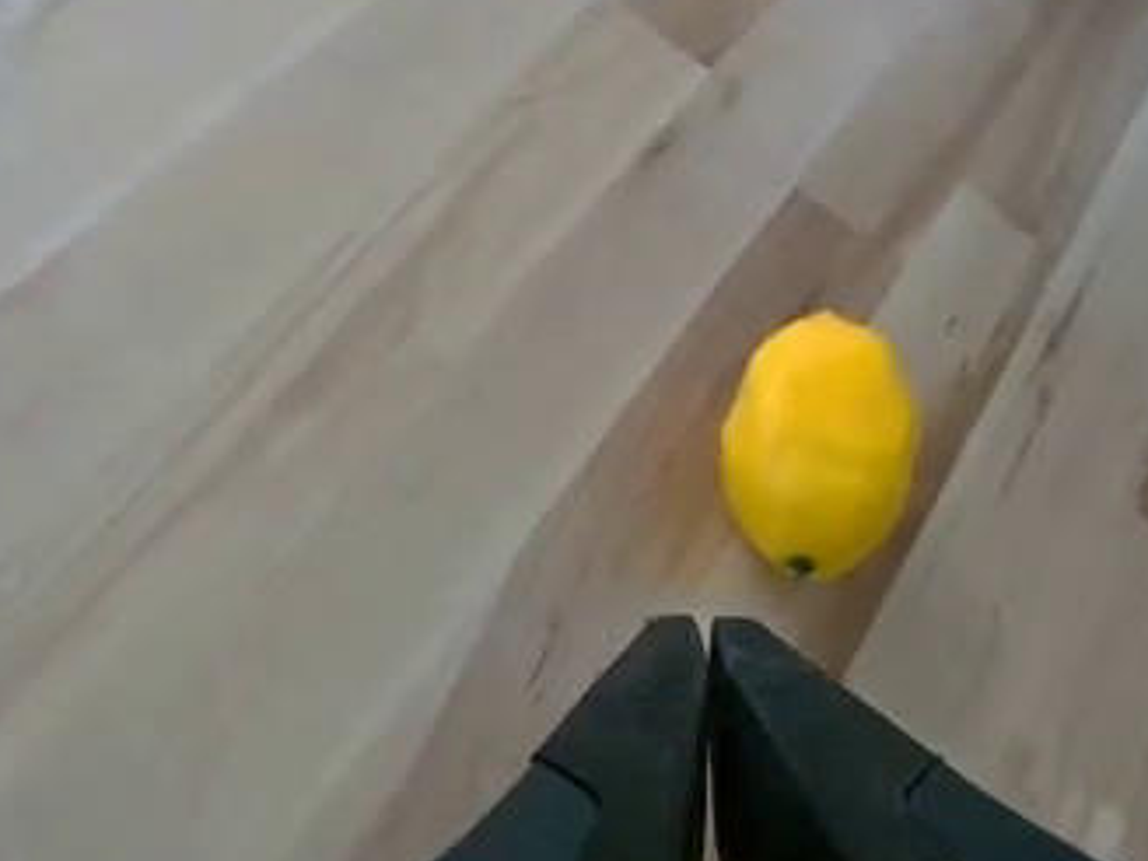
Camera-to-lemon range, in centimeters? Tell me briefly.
That's 26.7cm.
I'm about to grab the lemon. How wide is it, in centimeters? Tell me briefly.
4.7cm, roughly.
